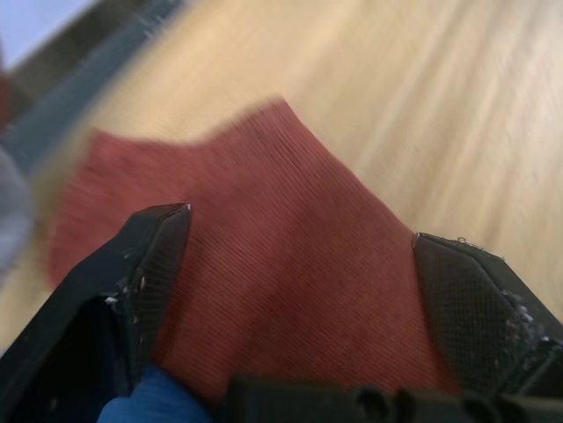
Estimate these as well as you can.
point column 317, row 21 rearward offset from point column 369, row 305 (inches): 3.0
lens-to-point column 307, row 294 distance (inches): 3.7
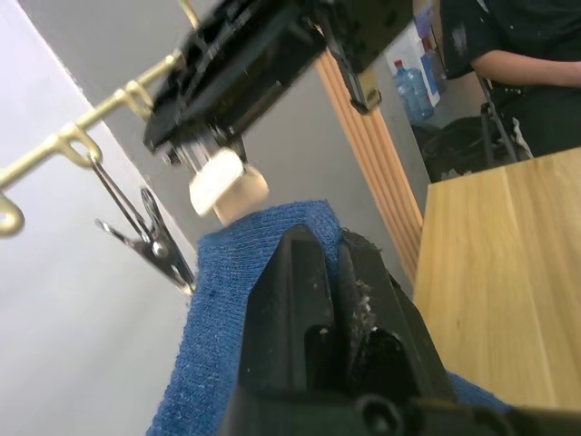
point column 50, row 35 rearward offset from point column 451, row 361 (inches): 15.3
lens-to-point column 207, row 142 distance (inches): 4.8
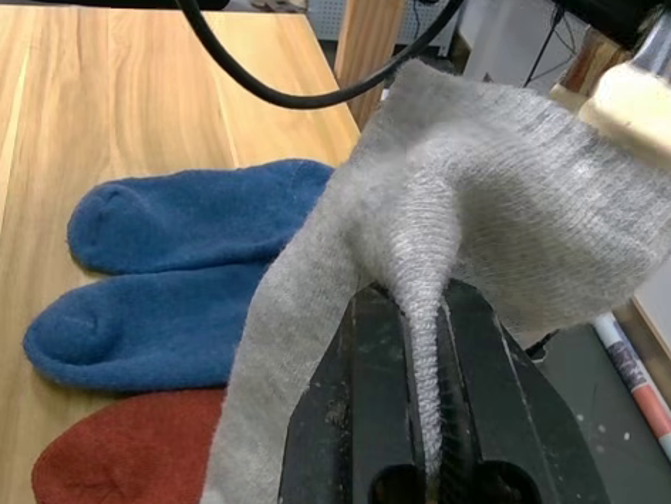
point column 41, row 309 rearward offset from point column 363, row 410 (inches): 9.5
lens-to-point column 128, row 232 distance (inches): 13.0
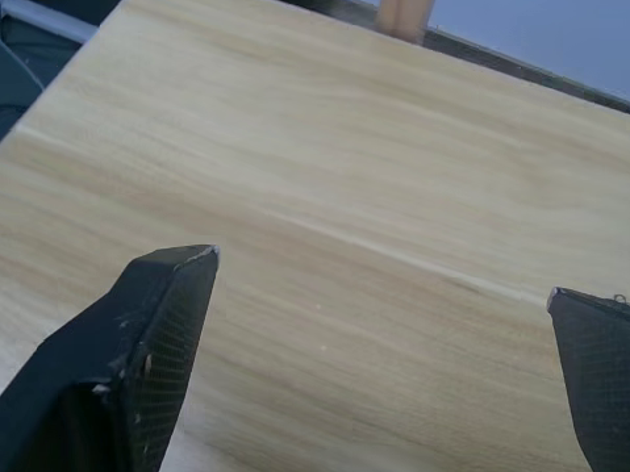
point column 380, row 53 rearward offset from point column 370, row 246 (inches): 2.3
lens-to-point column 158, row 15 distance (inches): 9.9
